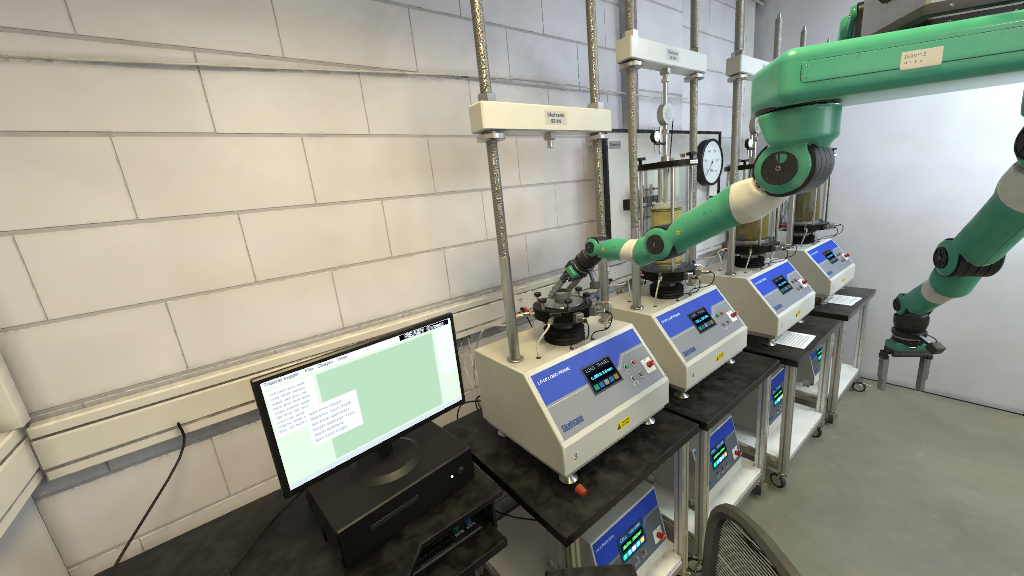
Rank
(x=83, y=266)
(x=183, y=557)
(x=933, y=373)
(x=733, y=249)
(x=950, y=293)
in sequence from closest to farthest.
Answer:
(x=950, y=293)
(x=83, y=266)
(x=183, y=557)
(x=733, y=249)
(x=933, y=373)

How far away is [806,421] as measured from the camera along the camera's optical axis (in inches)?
86.83

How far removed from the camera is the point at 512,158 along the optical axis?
5.772ft

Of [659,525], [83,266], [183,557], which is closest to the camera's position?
[83,266]

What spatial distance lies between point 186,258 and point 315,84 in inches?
26.48

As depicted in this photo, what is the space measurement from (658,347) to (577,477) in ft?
2.061

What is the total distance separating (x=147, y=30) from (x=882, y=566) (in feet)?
10.305

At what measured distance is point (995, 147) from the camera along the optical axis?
7.199 feet

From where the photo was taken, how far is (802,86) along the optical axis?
0.591m

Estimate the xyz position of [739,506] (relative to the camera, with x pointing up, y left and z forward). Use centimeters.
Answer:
(-110.3, -114.9, 191.1)

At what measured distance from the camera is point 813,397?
2.460 m

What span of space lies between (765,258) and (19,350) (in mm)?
3025

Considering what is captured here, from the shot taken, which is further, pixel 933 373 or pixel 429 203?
pixel 933 373

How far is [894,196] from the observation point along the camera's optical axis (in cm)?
256.3

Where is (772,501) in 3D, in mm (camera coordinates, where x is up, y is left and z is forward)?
(-1083, -1321, 1920)

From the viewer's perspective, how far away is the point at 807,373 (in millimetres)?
2544

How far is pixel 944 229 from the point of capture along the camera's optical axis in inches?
95.25

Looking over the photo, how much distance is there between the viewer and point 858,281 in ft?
9.221

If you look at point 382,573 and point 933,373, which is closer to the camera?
point 382,573

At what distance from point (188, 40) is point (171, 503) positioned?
4.454 feet

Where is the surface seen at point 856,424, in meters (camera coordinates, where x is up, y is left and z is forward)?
(-0.869, -2.193, 2.410)

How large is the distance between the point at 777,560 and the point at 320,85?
67.49 inches
